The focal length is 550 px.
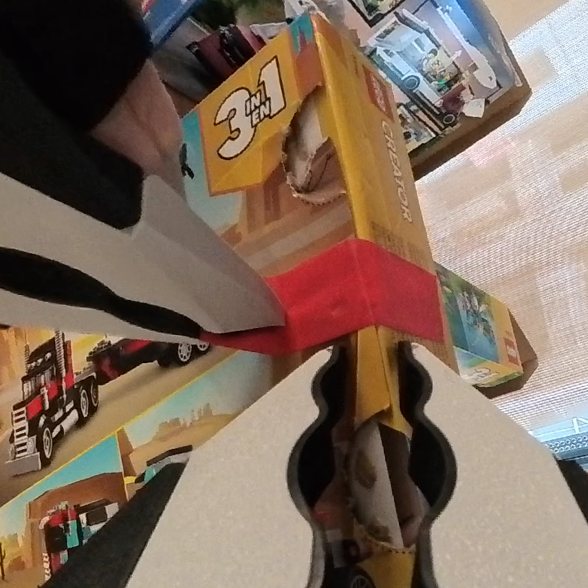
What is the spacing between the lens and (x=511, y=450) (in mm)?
89

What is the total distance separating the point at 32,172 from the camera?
10.1 centimetres

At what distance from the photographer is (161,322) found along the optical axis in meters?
0.150

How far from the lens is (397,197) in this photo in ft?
0.605

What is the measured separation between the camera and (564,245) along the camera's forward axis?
0.637 meters

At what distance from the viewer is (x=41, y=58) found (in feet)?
0.361

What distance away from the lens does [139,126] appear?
0.432ft

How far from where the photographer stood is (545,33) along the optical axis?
0.751 meters

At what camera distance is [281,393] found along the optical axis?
114mm
